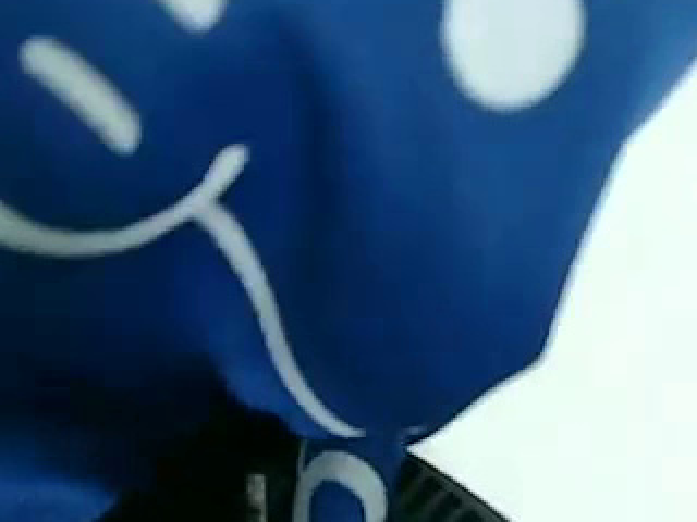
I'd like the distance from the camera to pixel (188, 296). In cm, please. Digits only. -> 11.3
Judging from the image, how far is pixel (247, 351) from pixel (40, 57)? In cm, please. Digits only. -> 4.0
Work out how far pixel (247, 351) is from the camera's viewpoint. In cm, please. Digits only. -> 11.6
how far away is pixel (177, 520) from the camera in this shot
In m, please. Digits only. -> 0.108
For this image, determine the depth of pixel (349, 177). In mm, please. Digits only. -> 101
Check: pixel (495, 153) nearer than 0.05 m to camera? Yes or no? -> No.
